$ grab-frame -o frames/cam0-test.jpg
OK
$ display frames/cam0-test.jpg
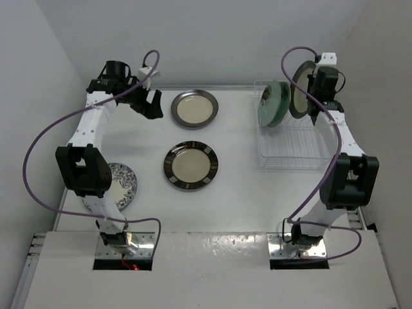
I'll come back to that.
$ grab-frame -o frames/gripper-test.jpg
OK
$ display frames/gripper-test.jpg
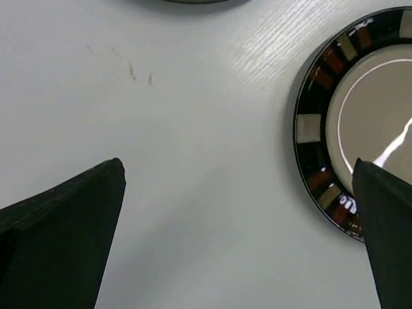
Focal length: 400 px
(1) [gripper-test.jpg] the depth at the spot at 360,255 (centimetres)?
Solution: ~37.6 cm
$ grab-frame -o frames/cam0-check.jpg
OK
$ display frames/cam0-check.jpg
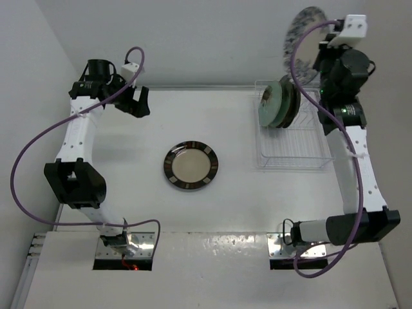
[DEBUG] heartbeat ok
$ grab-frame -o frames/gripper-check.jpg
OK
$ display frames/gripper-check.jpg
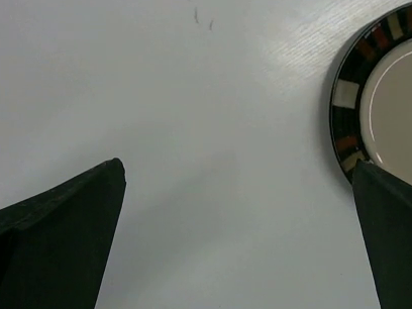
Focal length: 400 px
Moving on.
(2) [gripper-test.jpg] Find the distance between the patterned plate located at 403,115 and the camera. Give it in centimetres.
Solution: ~35.1 cm
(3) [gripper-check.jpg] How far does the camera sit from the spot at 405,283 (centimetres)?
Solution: ~9.7 cm
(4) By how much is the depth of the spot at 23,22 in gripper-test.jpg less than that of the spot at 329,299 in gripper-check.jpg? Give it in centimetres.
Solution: 6.4 cm
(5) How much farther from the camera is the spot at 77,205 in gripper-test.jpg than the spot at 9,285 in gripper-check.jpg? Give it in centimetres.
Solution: 2.9 cm
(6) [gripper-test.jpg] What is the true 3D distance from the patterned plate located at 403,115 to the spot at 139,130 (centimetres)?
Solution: ~24.5 cm
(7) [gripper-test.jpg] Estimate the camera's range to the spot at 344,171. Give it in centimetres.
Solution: ~35.5 cm
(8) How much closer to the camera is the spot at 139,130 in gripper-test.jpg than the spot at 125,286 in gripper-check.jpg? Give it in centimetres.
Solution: 6.3 cm
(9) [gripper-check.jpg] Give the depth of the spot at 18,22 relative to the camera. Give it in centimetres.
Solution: ~39.0 cm
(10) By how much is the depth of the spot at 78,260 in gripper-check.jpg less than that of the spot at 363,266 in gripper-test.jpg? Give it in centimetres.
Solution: 25.8 cm
